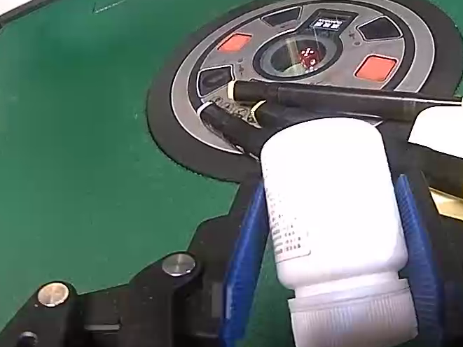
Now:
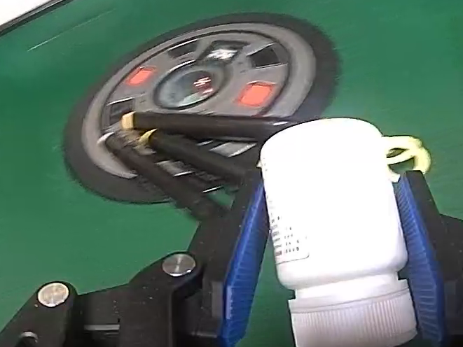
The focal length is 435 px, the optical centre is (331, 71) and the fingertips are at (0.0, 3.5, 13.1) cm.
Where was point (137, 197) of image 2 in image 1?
[246, 176]
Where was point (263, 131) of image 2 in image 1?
[392, 107]
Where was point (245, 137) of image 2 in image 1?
[370, 113]
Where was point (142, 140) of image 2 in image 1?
[251, 111]
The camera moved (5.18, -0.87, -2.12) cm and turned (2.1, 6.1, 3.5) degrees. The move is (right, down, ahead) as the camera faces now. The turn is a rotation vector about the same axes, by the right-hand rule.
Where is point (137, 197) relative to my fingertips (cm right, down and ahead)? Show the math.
Match in image 1: (246, 176)
Lens distortion: too large to triangulate
Depth by eye ≈ 23.3 cm
Right of the camera ≈ -11.6 cm
Down from the camera ≈ 7.6 cm
Offset = (right, down, depth) - fingertips = (-11.6, 7.6, 23.3) - (0.0, 3.5, 13.1) = (-11.6, 4.1, 10.2) cm
Is that point where the fingertips would close? no
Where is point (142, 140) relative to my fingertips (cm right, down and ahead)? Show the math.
Match in image 1: (251, 111)
Lens distortion: too large to triangulate
Depth by eye ≈ 26.4 cm
Right of the camera ≈ -12.4 cm
Down from the camera ≈ 4.5 cm
Offset = (right, down, depth) - fingertips = (-12.4, 4.5, 26.4) - (0.0, 3.5, 13.1) = (-12.4, 1.0, 13.3) cm
Is that point where the fingertips would close? no
